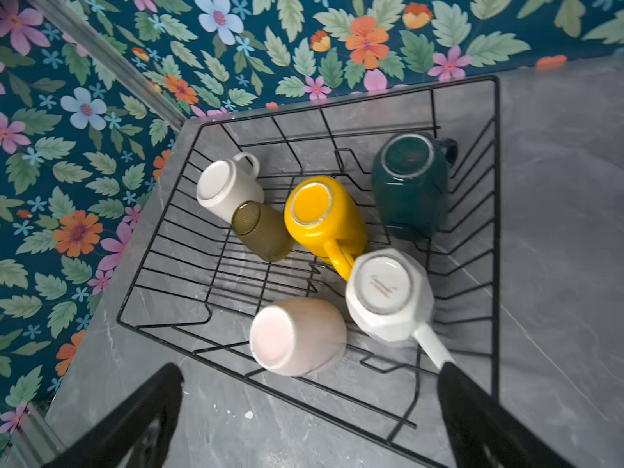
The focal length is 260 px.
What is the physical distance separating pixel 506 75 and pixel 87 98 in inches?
32.90

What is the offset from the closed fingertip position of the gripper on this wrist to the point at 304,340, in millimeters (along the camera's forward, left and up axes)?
(154, 4, -45)

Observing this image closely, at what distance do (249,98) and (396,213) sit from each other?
1.591ft

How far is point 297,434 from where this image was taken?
333 mm

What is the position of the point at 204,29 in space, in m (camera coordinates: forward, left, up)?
(0.476, 0.203, 0.359)

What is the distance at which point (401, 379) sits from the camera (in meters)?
0.309

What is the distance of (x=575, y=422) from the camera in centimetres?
24.5

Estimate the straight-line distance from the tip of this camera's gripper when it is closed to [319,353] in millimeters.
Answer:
185

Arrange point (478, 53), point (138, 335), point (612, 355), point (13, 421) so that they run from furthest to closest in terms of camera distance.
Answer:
point (13, 421), point (138, 335), point (478, 53), point (612, 355)

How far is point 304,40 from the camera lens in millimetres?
441

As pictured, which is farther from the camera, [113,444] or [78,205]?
[78,205]

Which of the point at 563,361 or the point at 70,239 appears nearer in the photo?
the point at 563,361

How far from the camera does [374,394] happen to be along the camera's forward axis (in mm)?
314

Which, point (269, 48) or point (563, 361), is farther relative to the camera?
point (269, 48)

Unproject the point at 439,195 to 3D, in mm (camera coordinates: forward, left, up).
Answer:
(258, -123, 35)

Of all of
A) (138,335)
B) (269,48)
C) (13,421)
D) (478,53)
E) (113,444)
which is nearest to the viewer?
(113,444)

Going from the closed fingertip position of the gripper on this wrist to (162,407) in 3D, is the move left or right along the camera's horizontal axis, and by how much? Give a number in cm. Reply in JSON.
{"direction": "left", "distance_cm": 4.9}

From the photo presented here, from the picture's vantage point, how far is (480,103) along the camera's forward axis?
0.388m

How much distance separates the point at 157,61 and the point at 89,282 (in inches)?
20.68

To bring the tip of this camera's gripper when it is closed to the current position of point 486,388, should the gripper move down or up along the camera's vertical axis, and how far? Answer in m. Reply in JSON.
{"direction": "down", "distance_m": 0.097}

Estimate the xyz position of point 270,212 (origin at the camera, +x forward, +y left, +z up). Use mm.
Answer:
(358, 56, 28)

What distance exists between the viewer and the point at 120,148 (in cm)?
65.4

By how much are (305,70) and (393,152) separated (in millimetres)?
337

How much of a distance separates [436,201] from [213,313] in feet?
1.255

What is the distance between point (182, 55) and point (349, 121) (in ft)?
1.286

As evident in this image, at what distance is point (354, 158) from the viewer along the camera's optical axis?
0.415 m

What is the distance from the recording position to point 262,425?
1.157ft
